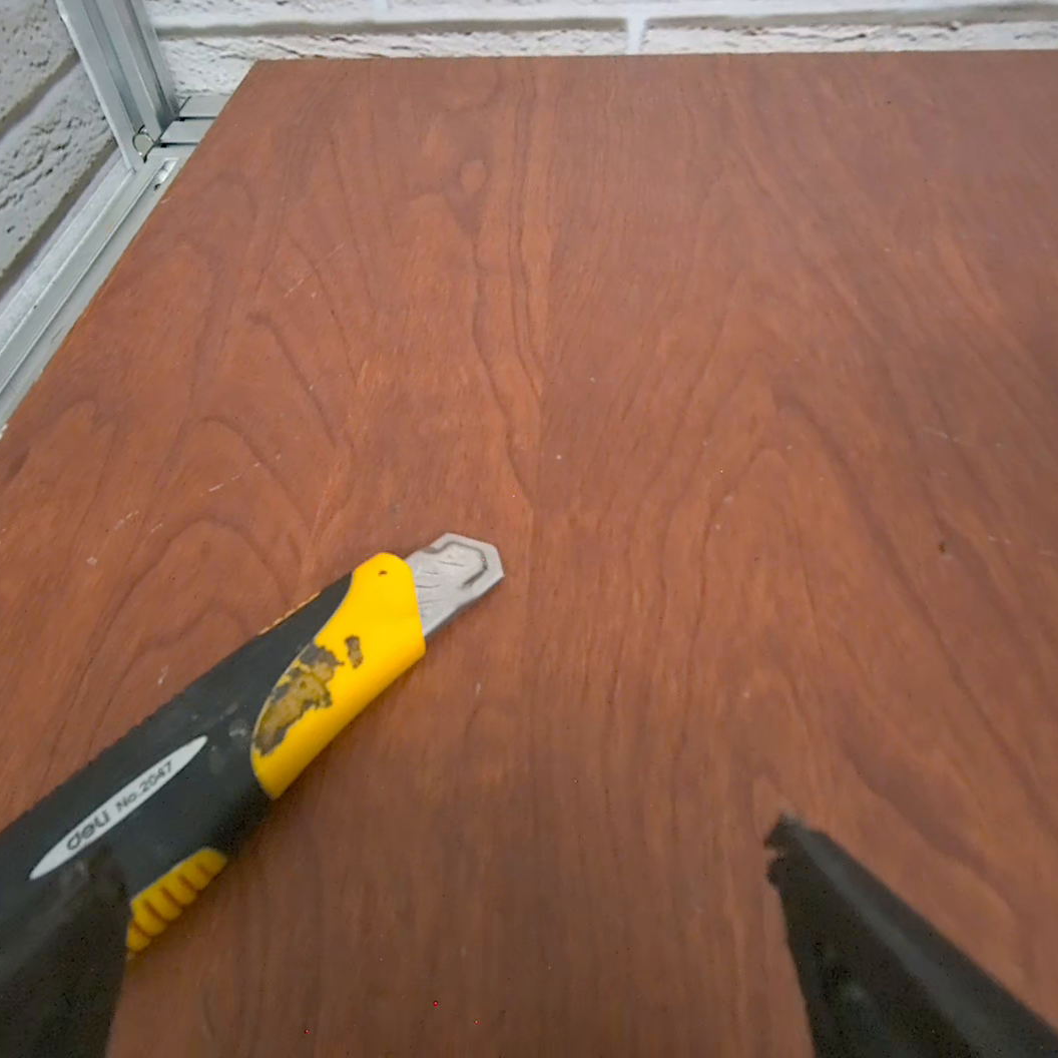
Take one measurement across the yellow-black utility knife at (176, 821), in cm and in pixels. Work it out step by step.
True size ≈ 3.5 cm
Endpoints: (115, 743), (217, 874)
Size in the image = √((217 − 115)² + (874 − 743)²) = 166 px
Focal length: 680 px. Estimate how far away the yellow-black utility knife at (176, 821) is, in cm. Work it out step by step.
Depth = focal length × true size / size in the image = 680 × 3.5 / 166 = 14.3 cm
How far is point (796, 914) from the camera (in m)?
0.089
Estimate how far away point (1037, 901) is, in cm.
13.5
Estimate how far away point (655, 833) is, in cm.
14.7
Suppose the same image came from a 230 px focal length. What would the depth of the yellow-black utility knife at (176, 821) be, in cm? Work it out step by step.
Depth = focal length × true size / size in the image = 230 × 3.5 / 166 = 4.8 cm
